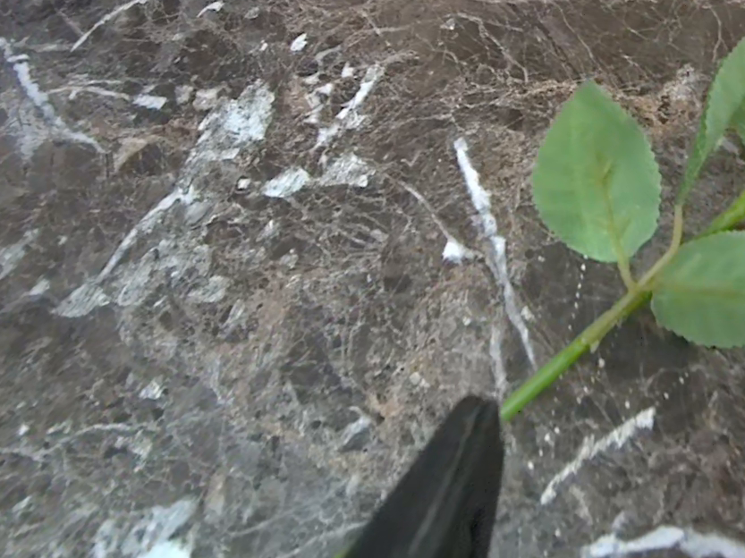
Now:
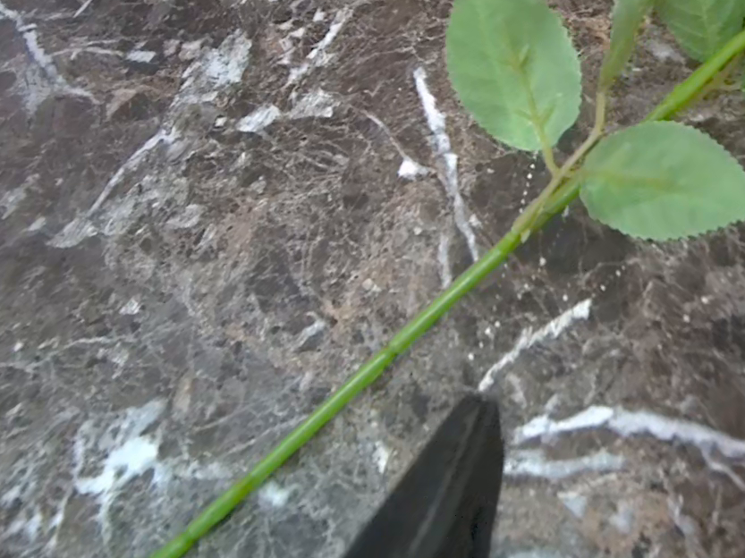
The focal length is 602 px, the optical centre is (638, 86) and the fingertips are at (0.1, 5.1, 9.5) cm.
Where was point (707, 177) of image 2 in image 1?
out of view
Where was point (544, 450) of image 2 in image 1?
out of view
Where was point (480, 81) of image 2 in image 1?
[560, 193]
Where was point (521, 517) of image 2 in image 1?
out of view
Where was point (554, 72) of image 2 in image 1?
[634, 185]
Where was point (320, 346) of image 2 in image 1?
[366, 446]
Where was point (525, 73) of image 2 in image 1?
[605, 185]
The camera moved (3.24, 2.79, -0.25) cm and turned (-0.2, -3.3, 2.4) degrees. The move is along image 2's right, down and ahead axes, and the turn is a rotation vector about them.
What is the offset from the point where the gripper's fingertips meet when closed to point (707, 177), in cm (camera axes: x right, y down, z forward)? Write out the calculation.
Same point in image 1: out of view, so can't triangulate
Depth ≈ 18.0 cm
Right of the camera ≈ 2.1 cm
Down from the camera ≈ 2.5 cm
Offset = (right, down, depth) - fingertips = (2.1, 2.5, 18.0) - (0.1, 5.1, 9.5) = (2.0, -2.6, 8.5) cm
Would the fingertips close on that exact spot? no
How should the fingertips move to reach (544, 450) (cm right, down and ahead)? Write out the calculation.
Same point in image 1: out of view, so can't triangulate
Depth ≈ 15.9 cm
Right of the camera ≈ -2.5 cm
Down from the camera ≈ 9.0 cm
Offset = (right, down, depth) - fingertips = (-2.5, 9.0, 15.9) - (0.1, 5.1, 9.5) = (-2.6, 3.9, 6.4) cm
Would the fingertips close on that exact spot? no
